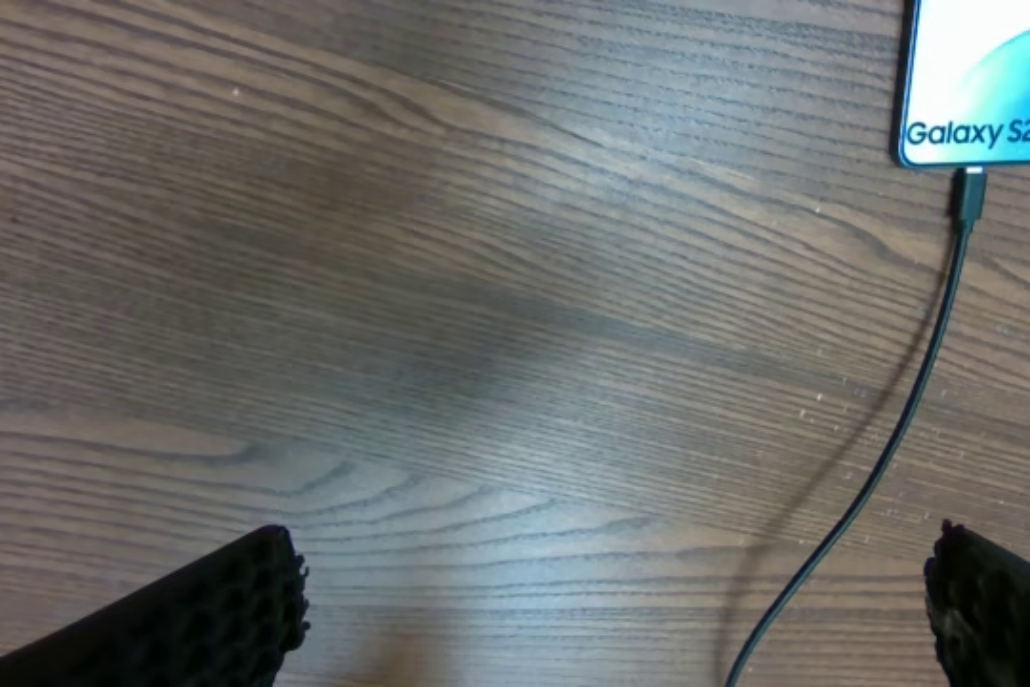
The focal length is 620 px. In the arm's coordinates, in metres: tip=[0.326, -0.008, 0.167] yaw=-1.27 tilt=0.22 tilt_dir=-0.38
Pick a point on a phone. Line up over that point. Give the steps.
Phone: pixel (992, 79)
Spot straight below the gripper: (538, 307)
Error right in the image ≈ 0.184 m
Error up in the image ≈ 0.094 m
Image right, in the arm's axes = (cos(yaw), sin(yaw)) = (cos(-1.27), sin(-1.27)) = (0.296, -0.955)
Image up, in the arm's axes = (-sin(yaw), cos(yaw)) = (0.955, 0.296)
Move = error right · image right + error up · image up = 0.184 · (0.296, -0.955) + 0.094 · (0.955, 0.296) = (0.144, -0.148) m
Target = tip + move = (0.326, -0.008) + (0.144, -0.148) = (0.470, -0.156) m
Length of the move = √(0.144² + (-0.148)²) = 0.206 m
Already lined up (within 0.02 m)? 0.206 ≥ 0.02, so no
